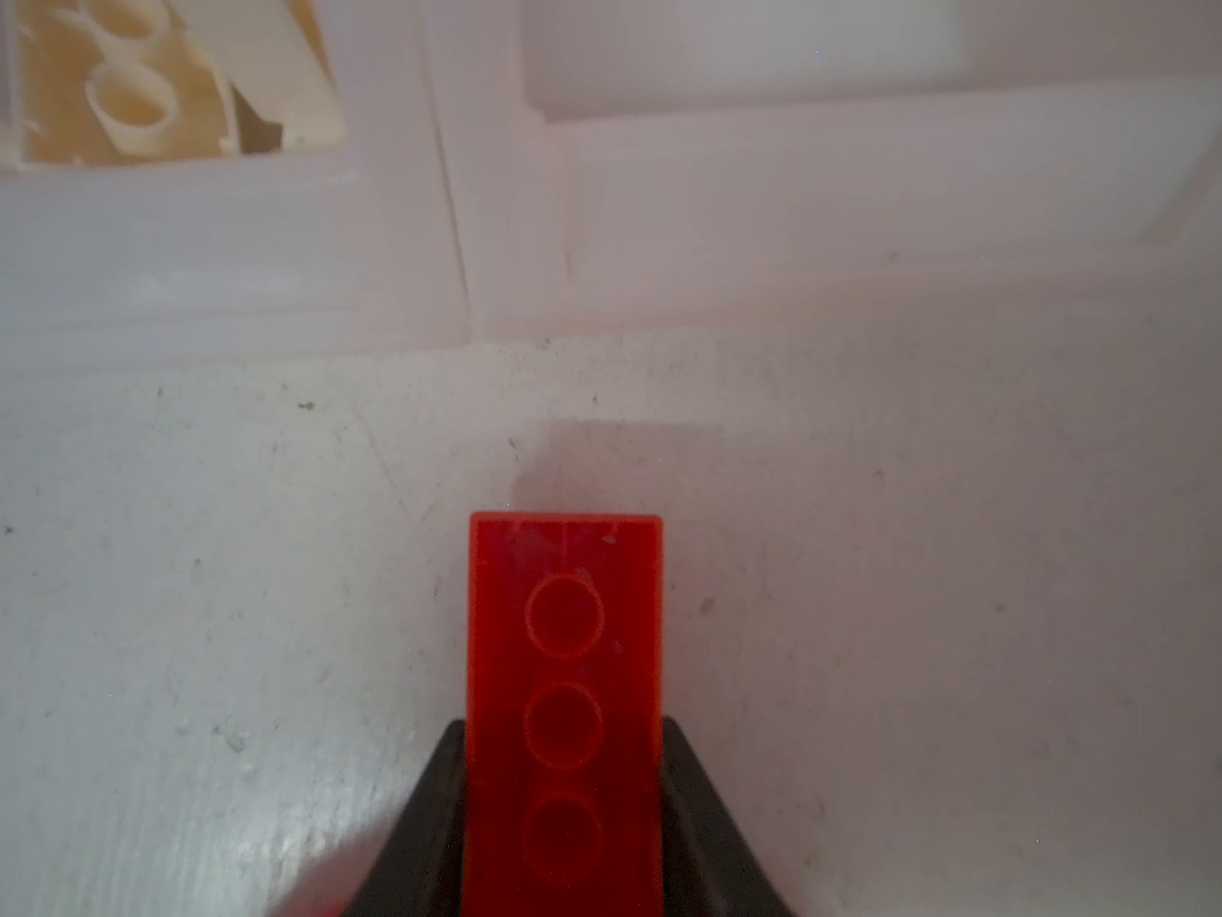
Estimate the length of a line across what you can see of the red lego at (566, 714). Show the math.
True size ~ 3.0 cm
Edge pixels: (467, 714), (659, 714)
Apparent size = 659 - 467 = 192 px
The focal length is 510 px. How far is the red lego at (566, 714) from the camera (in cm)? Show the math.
Depth = focal length * true size / apparent size = 510 * 3.0 / 192 = 8.0 cm
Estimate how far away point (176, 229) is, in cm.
7.3
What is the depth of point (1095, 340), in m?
0.110
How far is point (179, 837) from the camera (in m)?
0.106
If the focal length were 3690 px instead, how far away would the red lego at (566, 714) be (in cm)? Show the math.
Depth = focal length * true size / apparent size = 3690 * 3.0 / 192 = 57.7 cm
